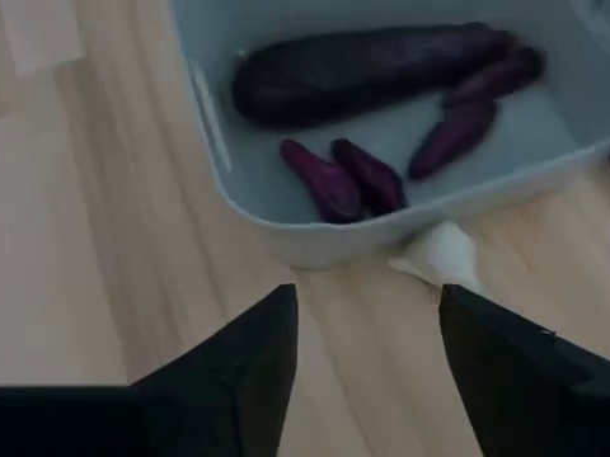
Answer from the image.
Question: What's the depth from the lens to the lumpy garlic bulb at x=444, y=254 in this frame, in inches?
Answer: 7.6 inches

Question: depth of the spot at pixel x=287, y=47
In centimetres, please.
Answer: 20.8 centimetres

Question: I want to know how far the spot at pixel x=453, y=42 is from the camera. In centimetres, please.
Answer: 21.8 centimetres

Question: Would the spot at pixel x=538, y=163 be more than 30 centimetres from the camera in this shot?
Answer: no

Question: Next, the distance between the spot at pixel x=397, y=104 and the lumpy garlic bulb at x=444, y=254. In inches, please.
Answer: 3.5 inches

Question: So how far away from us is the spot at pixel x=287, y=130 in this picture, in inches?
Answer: 8.6 inches

